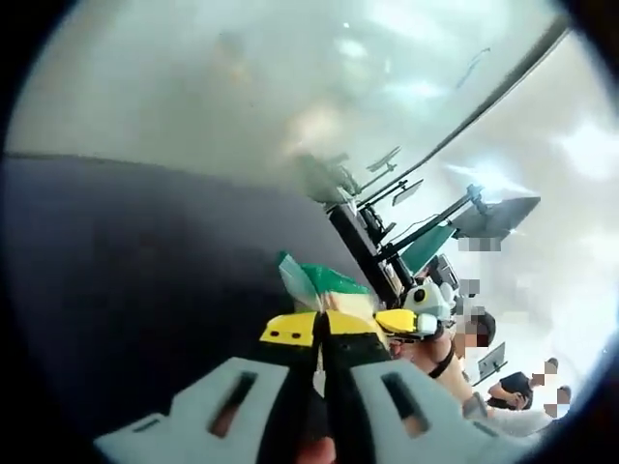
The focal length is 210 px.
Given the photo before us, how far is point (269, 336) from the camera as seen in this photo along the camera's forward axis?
80 millimetres

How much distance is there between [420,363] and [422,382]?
0.892 feet

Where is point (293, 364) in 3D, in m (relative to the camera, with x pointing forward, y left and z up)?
(0.062, 0.008, -0.050)

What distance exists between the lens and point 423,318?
20.9cm

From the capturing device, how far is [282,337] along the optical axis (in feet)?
0.263

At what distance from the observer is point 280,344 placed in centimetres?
7.5

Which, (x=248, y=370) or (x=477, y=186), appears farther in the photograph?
(x=477, y=186)

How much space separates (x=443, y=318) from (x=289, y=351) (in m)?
0.258

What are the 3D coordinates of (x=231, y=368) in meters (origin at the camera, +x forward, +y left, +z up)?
(0.054, 0.029, -0.049)

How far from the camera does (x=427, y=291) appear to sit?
27.1 centimetres

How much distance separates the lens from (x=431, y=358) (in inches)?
8.82

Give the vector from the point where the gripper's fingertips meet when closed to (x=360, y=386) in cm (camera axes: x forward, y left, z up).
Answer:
(-7.8, -1.6, 0.2)

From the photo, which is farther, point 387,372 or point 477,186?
point 477,186

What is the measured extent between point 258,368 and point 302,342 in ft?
0.085

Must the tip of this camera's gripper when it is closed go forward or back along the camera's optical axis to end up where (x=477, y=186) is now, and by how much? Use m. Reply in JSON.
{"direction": "forward", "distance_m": 0.670}

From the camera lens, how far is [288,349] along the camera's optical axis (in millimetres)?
72

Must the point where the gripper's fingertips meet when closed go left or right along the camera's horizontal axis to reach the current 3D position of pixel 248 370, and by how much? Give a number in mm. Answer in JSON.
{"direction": "left", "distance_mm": 20}

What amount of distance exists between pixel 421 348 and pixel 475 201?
936 millimetres

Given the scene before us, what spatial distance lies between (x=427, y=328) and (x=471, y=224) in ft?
2.852

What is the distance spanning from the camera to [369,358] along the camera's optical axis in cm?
6.4

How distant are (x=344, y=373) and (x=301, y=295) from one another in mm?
73

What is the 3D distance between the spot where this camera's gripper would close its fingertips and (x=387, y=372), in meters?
0.077

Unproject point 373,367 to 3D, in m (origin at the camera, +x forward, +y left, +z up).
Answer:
(0.056, -0.020, -0.049)

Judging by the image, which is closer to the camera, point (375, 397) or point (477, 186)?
point (375, 397)

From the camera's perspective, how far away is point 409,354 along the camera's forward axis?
0.239m
